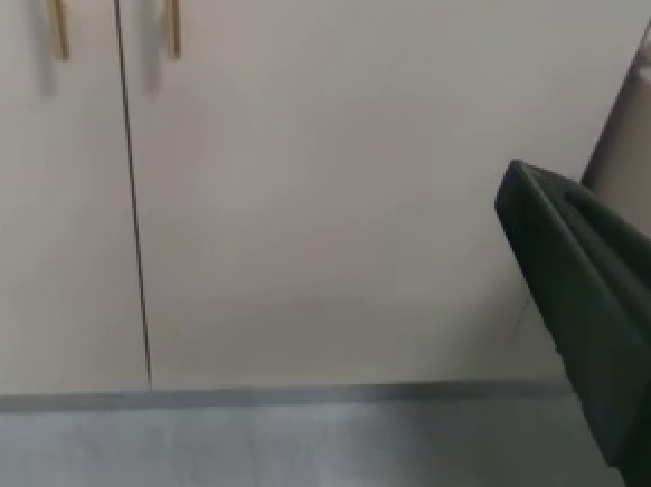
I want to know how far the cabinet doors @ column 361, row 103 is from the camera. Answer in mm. 617
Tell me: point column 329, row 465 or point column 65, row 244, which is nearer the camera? point column 65, row 244
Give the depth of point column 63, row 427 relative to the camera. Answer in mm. 921
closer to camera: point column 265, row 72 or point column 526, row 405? point column 265, row 72
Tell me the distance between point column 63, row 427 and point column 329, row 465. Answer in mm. 352
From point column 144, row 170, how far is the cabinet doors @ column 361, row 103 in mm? 195
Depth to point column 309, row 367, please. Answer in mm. 874
